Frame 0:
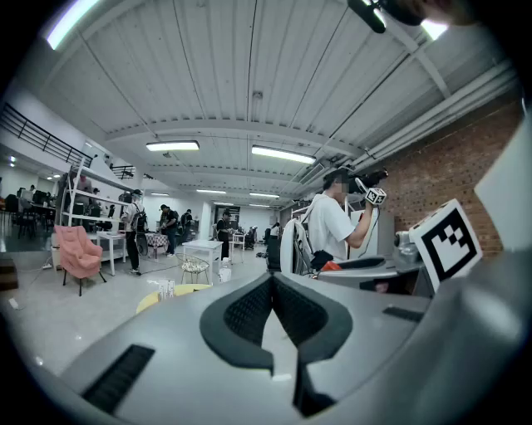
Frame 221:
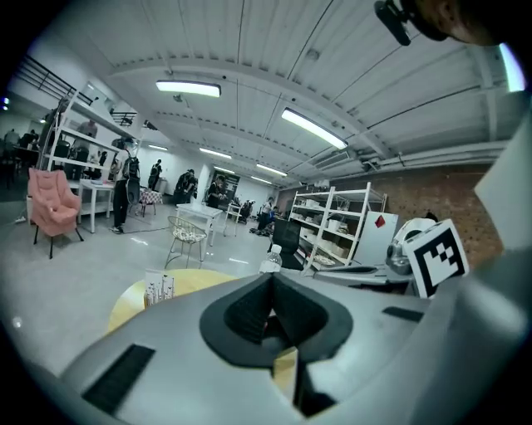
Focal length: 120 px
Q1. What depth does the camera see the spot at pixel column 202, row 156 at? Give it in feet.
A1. About 15 feet

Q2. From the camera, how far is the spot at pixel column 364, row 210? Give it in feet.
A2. About 6 feet

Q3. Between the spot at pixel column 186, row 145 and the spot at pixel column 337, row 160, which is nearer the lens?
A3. The spot at pixel column 337, row 160

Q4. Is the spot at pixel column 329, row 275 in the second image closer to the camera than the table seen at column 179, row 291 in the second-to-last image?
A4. Yes

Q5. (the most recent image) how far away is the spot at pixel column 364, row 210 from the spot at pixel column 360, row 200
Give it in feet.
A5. About 3 feet

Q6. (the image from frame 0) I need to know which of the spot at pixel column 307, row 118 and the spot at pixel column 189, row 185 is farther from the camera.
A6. The spot at pixel column 189, row 185

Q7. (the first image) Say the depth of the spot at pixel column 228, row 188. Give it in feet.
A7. About 15 feet

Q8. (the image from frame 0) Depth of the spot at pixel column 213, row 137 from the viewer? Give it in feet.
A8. About 7 feet

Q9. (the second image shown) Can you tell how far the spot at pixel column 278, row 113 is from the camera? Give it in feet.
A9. About 7 feet

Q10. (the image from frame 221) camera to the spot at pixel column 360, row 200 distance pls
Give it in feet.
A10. About 8 feet

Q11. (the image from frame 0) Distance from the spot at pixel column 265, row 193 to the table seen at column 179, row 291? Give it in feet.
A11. About 13 feet

